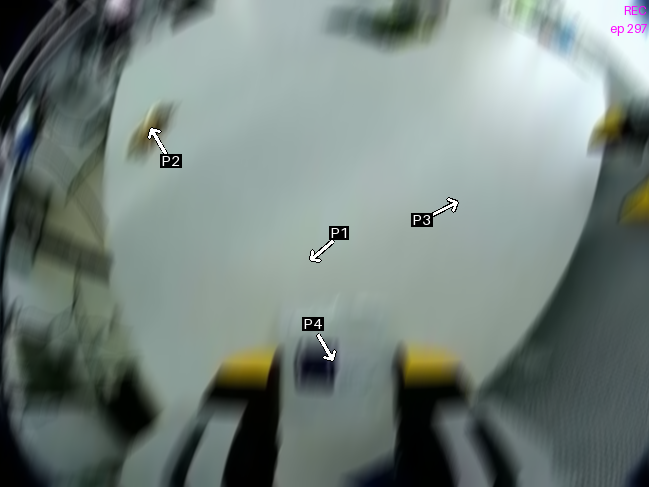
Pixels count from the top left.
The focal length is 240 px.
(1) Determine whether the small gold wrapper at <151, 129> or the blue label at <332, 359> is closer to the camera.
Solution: blue label
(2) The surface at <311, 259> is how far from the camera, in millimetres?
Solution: 142
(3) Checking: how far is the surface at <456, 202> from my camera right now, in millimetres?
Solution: 144
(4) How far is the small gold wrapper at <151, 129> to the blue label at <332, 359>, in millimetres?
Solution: 303
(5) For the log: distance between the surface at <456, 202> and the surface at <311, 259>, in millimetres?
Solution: 103
